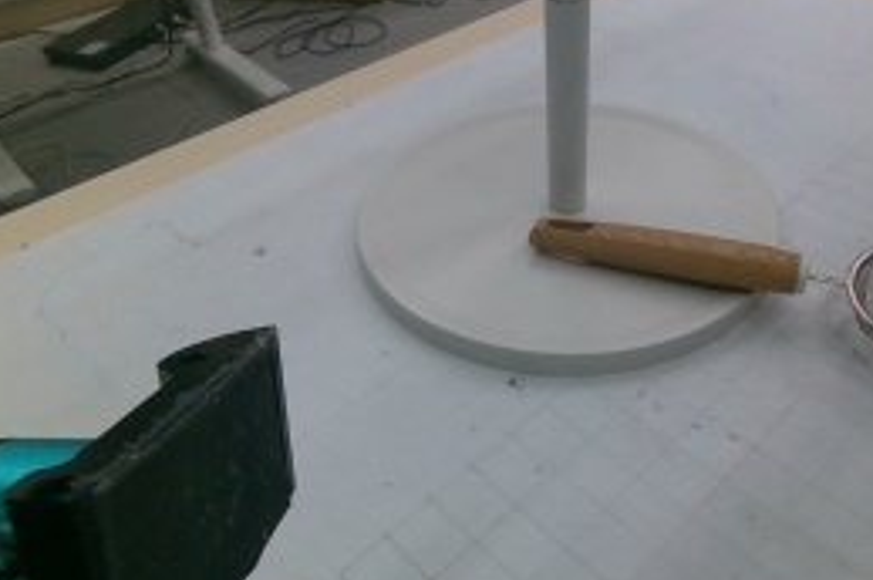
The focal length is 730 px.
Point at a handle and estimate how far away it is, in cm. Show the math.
Position in the image: (723, 264)
Edge pixels: (534, 231), (804, 276)
Size in pixels = sqrt((804 - 534)^2 + (276 - 231)^2) = 274 px
True size: about 11.8 cm
Distance = focal length * true size / size in pixels = 730 * 11.8 / 274 = 31.4 cm
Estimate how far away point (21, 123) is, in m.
1.672
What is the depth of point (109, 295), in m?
0.341
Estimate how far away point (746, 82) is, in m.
0.485
